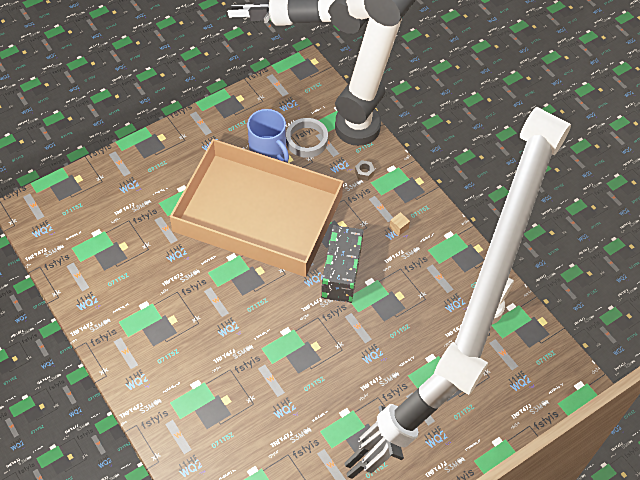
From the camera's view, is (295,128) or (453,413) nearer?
(453,413)

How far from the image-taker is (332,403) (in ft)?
6.416

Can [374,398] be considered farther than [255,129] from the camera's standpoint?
No

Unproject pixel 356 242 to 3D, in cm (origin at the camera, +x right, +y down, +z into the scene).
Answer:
(7.5, 0.5, 206.0)

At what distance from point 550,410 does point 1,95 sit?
2089mm

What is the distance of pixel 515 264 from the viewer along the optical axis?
2.919 metres

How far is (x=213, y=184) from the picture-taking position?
7.281 ft

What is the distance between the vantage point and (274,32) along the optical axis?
3378 millimetres

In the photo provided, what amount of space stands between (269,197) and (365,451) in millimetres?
793

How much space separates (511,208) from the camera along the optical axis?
4.907ft

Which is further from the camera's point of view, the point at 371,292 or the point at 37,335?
the point at 37,335

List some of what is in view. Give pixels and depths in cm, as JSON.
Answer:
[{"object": "box", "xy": [342, 264], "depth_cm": 203.2}, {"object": "block", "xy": [399, 224], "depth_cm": 214.2}]

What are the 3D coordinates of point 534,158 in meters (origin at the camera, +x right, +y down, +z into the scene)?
(0.324, -0.123, 1.511)

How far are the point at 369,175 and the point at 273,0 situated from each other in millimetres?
434

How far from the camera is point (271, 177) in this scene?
2.232m

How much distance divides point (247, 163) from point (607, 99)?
1.521 meters

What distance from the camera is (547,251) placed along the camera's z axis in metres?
2.944

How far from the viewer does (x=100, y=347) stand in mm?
2008
